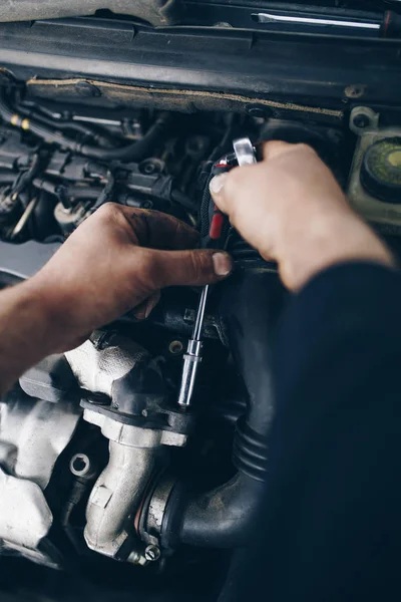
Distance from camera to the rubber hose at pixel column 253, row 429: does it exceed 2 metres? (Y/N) N
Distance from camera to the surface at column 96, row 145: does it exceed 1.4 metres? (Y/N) N
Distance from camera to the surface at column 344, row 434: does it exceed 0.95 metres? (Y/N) N
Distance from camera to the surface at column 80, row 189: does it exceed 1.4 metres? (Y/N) N
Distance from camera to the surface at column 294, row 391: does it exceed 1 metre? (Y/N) N
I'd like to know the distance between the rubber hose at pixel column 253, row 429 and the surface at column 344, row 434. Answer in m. Close to 0.26 metres.
